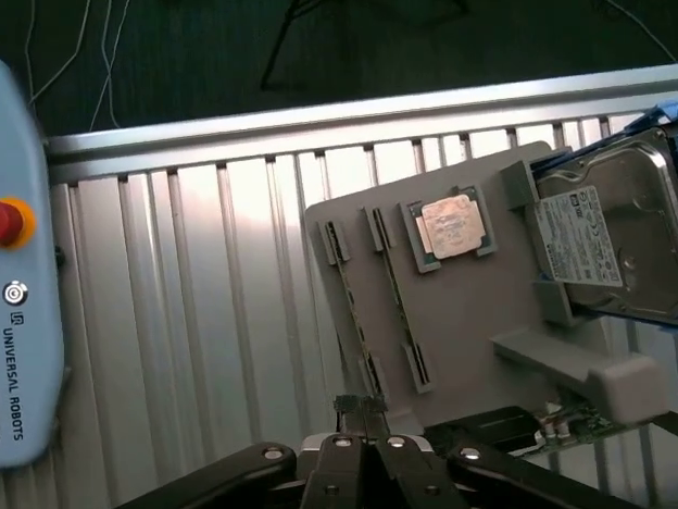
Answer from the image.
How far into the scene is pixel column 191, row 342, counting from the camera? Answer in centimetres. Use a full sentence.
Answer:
The range from the camera to pixel column 191, row 342 is 34.0 centimetres.
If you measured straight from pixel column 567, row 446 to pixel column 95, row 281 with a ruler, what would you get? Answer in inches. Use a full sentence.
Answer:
The direct distance between pixel column 567, row 446 and pixel column 95, row 281 works out to 14.2 inches.
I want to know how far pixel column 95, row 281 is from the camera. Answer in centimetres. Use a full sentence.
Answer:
Pixel column 95, row 281 sits 33.9 centimetres from the camera.
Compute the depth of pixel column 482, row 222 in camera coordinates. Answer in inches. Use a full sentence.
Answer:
From where the picture was taken, pixel column 482, row 222 is about 13.1 inches away.
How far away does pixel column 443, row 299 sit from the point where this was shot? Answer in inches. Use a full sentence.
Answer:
Pixel column 443, row 299 has a depth from the camera of 13.4 inches.
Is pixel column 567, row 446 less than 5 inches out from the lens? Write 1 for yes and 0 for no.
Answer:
0
